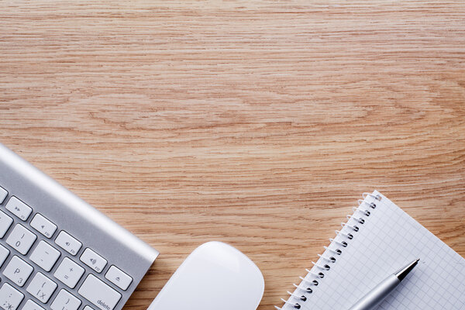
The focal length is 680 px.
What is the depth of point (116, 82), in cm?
47.9
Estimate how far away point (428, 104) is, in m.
0.484
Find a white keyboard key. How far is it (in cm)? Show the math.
Pixel: (45, 256)
Opposite edges: (36, 246), (54, 265)
Size in pixels = √((54 - 36)² + (265 - 246)²) = 26 px
Physical size ≈ 1.7 cm
Depth = focal length · physical size / size in pixels = 680 · 1.7 / 26 = 44.5 cm
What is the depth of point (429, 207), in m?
0.481
